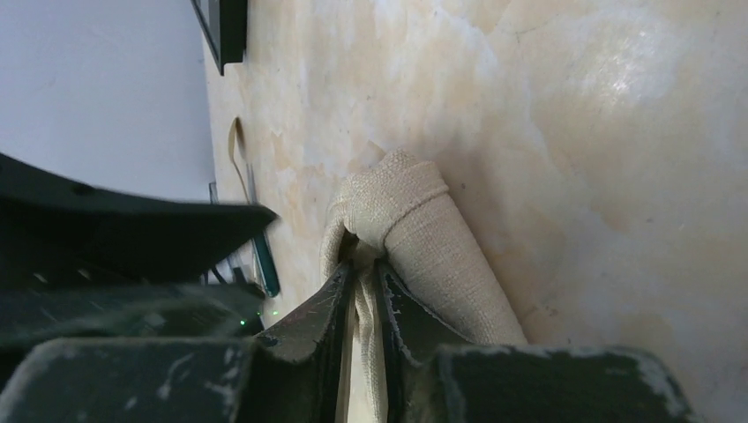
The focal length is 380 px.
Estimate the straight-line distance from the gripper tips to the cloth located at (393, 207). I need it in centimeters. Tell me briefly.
The distance separating the cloth located at (393, 207) from the fingertips is 4.3 centimeters.
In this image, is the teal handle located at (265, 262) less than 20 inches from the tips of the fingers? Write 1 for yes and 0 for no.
1
